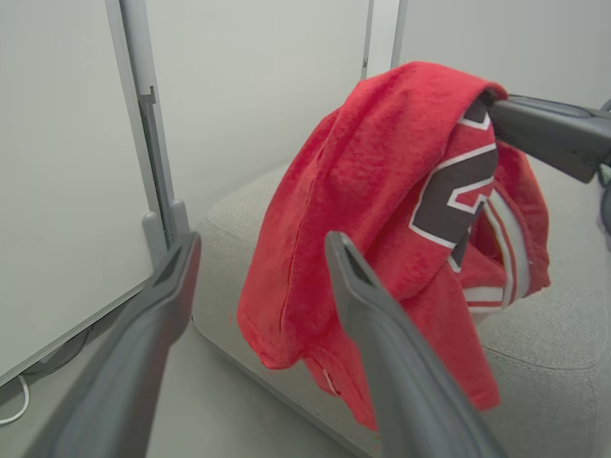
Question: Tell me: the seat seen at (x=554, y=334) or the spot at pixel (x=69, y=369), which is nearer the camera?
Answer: seat seen at (x=554, y=334)

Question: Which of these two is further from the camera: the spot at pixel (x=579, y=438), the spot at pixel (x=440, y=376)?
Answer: spot at pixel (x=579, y=438)

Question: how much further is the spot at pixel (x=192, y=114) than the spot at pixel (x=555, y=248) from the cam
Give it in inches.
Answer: 12.1

